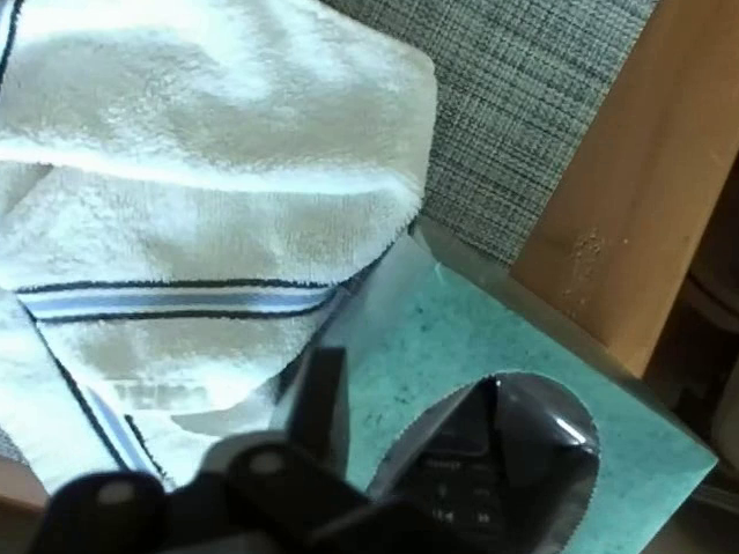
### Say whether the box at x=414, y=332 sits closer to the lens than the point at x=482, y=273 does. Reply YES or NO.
YES

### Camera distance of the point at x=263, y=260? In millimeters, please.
354 mm

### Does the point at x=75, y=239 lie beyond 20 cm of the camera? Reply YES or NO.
YES

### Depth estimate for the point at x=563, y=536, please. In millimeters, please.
270 mm

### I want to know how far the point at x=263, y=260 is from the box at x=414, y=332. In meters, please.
0.116 m

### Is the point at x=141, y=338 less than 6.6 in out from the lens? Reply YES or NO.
NO

